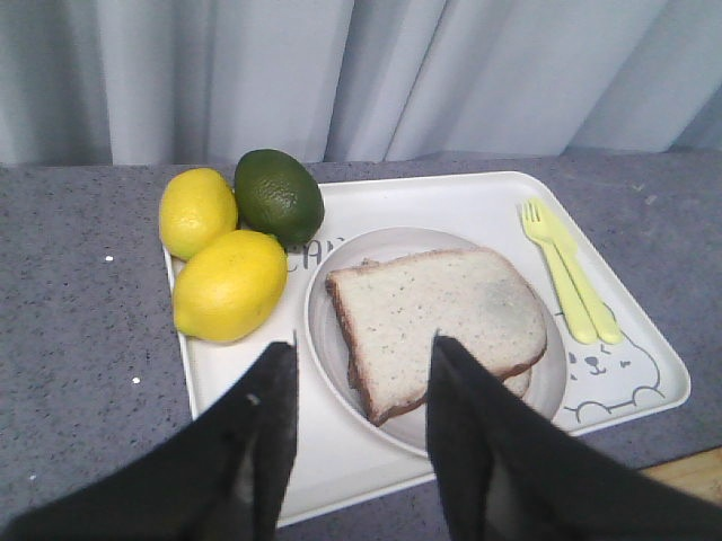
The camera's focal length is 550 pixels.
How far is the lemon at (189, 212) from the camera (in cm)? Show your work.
Physical span ≈ 6.0 cm
Edges: (161, 231), (229, 186)
Apparent span = √((229 − 161)² + (231 − 186)²) = 82 px
Depth = focal length × physical span / apparent span = 550 × 6.0 / 82 = 40.2 cm
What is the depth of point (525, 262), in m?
0.51
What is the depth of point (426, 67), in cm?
49.0
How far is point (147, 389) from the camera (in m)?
0.35
